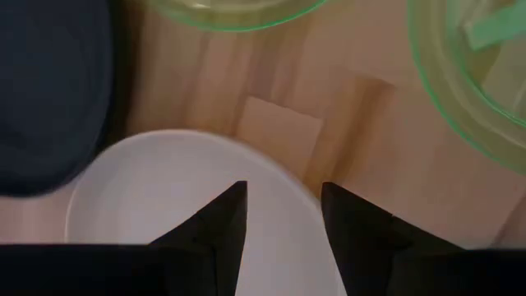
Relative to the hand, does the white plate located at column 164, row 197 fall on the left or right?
left
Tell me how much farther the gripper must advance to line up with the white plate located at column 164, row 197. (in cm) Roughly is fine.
5
